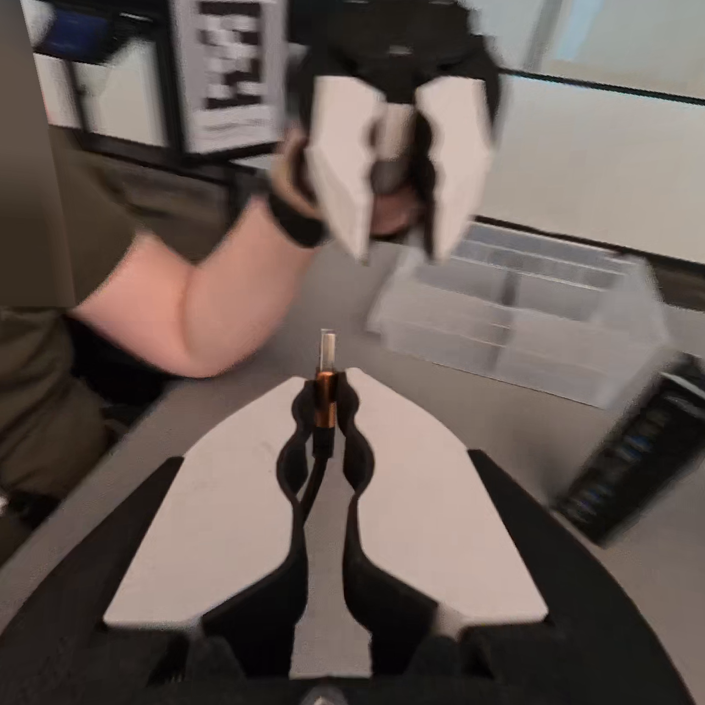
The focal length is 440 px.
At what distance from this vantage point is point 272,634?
0.228ft

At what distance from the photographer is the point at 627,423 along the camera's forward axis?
330 mm

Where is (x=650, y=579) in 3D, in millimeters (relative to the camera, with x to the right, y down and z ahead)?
(244, 190, 356)

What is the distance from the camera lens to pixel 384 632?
68 millimetres

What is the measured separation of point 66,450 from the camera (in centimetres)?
43.1

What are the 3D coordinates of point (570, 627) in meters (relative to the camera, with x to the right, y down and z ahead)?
(0.031, 0.039, 0.060)

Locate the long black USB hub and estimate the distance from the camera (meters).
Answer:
(648,449), 0.322 meters

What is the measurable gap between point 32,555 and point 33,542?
0.037 ft

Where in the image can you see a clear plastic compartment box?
(522, 324)

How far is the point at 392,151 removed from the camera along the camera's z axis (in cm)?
24.9

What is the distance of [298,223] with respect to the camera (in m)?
0.325

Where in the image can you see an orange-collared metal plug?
[325,381]

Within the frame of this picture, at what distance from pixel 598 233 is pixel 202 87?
8.530 ft

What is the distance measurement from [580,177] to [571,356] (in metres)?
2.591

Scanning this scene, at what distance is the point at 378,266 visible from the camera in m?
0.734

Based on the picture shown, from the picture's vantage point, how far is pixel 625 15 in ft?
7.730

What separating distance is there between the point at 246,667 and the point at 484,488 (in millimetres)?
271
